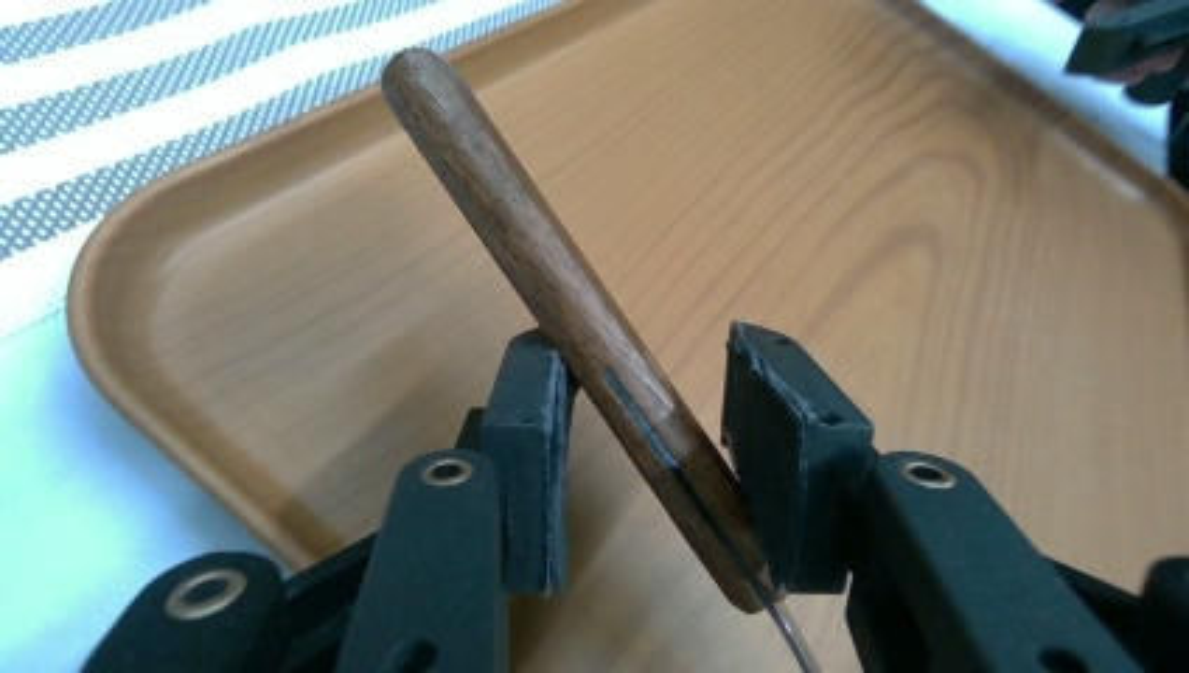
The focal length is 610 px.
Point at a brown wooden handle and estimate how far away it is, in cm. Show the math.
Location: (436, 105)
Edges: (400, 54), (767, 591)
Size in pixels = √((767 - 400)² + (591 - 54)²) = 650 px
True size ≈ 9.0 cm
Distance from the camera = focal length · true size / size in pixels = 610 · 9.0 / 650 = 8.4 cm
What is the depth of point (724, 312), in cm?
16.2
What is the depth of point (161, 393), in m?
0.102
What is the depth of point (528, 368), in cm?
8.5
